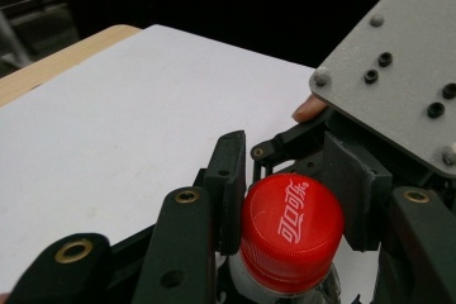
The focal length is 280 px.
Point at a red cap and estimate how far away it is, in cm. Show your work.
Position in the image: (289, 228)
Endpoints: (241, 220), (338, 247)
Apparent size = √((338 − 241)² + (247 − 220)²) = 101 px
Real size ≈ 3.0 cm
Depth = focal length × real size ÷ apparent size = 280 × 3.0 ÷ 101 = 8.3 cm
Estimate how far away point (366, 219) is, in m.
0.08
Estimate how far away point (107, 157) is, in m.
0.32
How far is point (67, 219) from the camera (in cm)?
26.4
